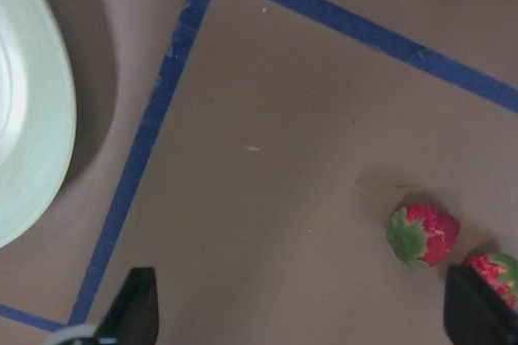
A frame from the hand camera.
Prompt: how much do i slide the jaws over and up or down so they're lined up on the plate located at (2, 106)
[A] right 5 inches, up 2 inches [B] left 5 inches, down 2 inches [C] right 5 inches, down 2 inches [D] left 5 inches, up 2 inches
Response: D

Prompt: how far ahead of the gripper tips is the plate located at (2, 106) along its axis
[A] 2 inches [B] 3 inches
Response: B

